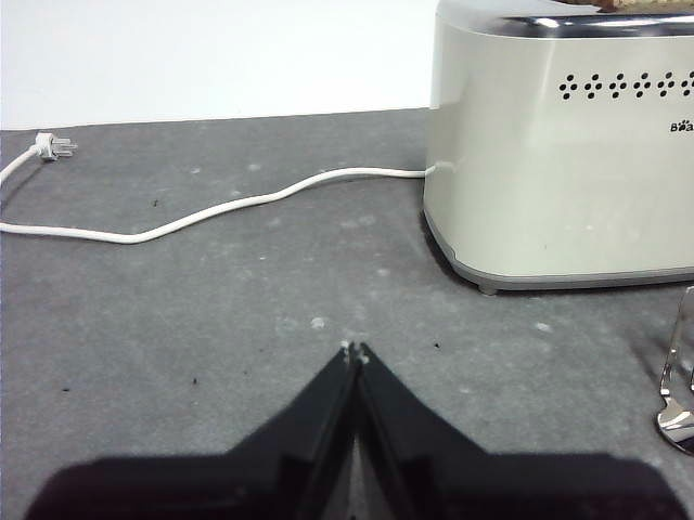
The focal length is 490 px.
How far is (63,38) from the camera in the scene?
2.198 feet

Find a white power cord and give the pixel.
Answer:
(206,212)

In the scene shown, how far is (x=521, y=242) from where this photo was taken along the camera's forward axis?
315 mm

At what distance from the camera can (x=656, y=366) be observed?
0.290 meters

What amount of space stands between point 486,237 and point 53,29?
2.196 ft

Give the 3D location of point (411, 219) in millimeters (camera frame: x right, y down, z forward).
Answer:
(52, -38, 451)

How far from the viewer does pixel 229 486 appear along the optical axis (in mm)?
53

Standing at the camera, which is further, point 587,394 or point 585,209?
point 585,209

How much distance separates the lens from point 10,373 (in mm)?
296

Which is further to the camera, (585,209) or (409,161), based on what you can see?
(409,161)

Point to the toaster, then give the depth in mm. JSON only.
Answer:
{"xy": [558, 152], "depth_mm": 281}

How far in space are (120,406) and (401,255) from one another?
226 millimetres

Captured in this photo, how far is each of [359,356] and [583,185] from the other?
0.747 ft

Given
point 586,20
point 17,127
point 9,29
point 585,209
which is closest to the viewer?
point 586,20

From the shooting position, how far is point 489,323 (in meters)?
0.325

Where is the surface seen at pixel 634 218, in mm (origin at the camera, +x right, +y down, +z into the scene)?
(173, -26, 307)

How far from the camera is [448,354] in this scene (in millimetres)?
301

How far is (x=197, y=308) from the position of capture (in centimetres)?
34.6

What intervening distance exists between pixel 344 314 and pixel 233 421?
105mm
